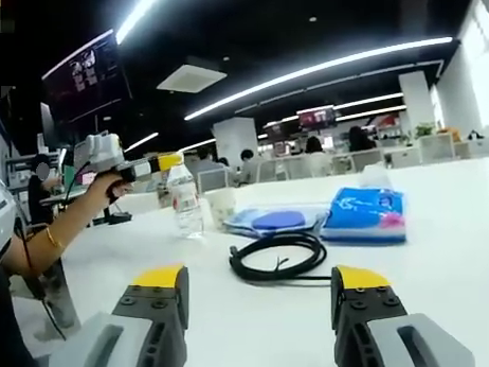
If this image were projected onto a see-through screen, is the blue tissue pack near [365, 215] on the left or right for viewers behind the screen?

Left

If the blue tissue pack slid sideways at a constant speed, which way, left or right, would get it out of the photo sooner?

Right

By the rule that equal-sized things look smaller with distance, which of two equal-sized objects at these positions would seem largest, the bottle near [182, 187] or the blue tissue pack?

The blue tissue pack

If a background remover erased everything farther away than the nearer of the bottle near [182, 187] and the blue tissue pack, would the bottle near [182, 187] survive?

No

